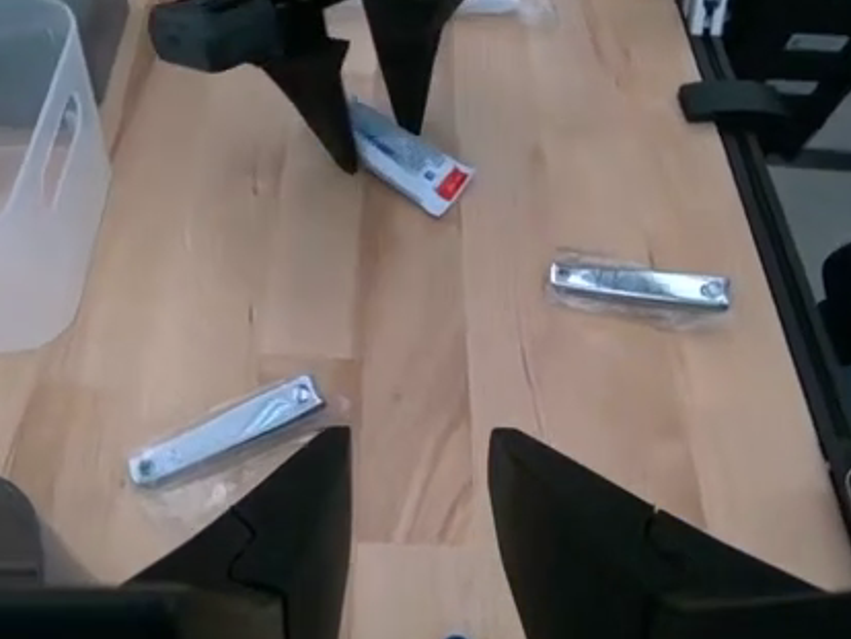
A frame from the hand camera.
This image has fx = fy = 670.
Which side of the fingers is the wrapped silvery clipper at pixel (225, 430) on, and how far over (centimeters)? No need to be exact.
7 centimetres to the left
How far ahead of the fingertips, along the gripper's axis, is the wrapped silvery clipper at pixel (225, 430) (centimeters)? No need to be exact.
Around 14 centimetres
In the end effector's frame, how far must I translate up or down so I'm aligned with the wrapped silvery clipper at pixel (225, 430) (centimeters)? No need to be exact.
7 centimetres down
